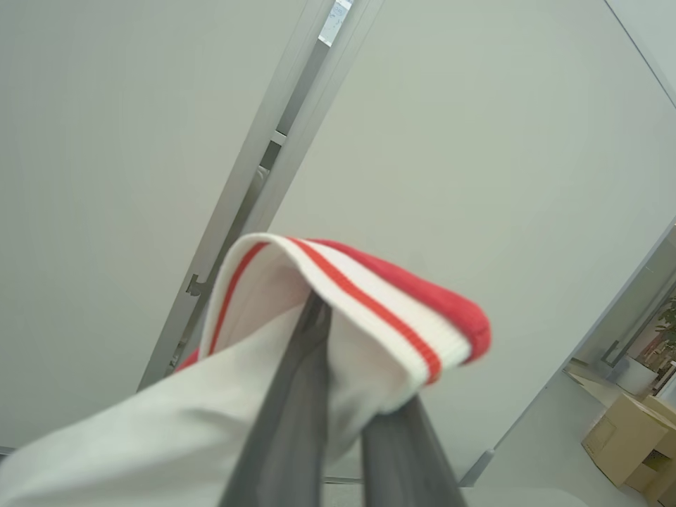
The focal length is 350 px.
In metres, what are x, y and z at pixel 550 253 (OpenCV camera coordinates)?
(0.442, 0.000, 0.721)

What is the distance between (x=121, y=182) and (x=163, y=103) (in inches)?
4.97

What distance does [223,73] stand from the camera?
469 mm

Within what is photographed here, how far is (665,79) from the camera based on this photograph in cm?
60.8

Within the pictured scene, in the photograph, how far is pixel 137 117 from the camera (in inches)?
18.37

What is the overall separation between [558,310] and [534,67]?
53.0 centimetres

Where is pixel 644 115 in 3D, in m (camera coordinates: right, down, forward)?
(0.558, -0.252, 0.633)

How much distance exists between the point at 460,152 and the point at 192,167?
1.345 ft

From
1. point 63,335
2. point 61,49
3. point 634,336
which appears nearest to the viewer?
point 61,49

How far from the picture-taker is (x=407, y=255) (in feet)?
2.02

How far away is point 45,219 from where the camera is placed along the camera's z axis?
1.568ft

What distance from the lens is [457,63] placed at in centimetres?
50.2

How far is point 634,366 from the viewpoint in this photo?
3491 millimetres

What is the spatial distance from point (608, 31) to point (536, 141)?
19.0cm

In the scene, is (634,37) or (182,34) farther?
(634,37)

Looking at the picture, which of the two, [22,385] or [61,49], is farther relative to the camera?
[22,385]

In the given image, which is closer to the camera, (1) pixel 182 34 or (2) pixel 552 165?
(1) pixel 182 34

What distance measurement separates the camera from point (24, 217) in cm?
46.9

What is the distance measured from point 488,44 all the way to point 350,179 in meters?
0.27

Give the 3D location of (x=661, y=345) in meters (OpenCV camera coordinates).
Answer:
(3.337, 0.941, 3.428)

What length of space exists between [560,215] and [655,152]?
0.751 feet

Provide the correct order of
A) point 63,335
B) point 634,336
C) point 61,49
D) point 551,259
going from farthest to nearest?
point 634,336 > point 551,259 > point 63,335 > point 61,49

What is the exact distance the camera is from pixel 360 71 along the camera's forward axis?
1.555 ft
